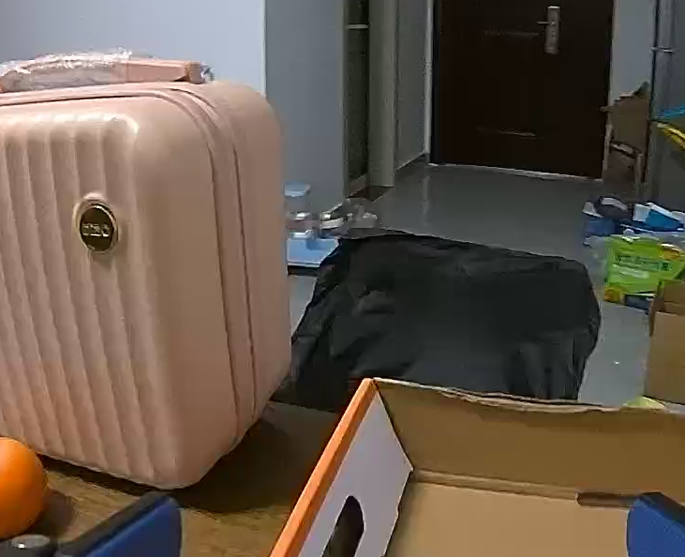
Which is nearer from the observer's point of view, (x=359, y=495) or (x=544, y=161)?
(x=359, y=495)

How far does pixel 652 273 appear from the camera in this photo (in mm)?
2345

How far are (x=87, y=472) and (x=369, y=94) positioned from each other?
3706mm

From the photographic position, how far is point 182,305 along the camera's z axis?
0.361 m

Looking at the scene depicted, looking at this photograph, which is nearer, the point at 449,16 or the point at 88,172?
the point at 88,172

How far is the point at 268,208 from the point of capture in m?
0.431

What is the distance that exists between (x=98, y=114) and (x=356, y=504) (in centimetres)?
23.7

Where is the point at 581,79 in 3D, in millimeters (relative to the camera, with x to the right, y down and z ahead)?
(1530, -1321, 4259)

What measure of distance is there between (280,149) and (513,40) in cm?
431.5

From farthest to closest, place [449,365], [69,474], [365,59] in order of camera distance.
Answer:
[365,59], [449,365], [69,474]

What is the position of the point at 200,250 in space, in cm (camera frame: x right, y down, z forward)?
(-7.5, -1.5, 36.4)

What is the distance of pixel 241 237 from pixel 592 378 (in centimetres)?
191.0

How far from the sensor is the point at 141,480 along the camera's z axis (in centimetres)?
40.6

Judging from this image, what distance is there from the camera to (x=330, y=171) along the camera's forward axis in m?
3.379

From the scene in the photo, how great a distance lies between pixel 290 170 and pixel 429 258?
1.850 m

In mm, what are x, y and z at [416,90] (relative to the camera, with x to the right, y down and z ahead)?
(472, -1243, 4497)

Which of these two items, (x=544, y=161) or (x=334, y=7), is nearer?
(x=334, y=7)

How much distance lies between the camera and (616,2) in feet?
13.093

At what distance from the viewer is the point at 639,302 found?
2.463m

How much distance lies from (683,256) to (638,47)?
91.45 inches

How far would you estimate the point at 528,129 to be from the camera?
4.511 meters

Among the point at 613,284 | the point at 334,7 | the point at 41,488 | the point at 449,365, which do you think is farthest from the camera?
the point at 334,7

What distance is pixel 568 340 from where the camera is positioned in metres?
1.059
